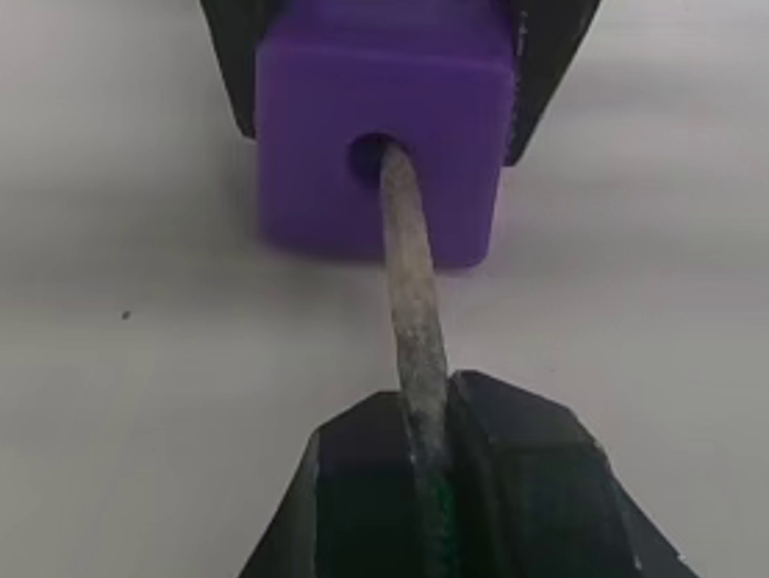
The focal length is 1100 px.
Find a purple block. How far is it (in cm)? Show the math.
Location: (384, 45)
Edges: (256, 95), (508, 118)
Size in pixels = √((508 - 256)² + (118 - 95)²) = 253 px
Actual size ≈ 2.9 cm
Distance = focal length × actual size / size in pixels = 1100 × 2.9 / 253 = 12.6 cm
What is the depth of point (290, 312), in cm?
13.2
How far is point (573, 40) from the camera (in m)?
0.126
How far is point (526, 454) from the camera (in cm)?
8.1
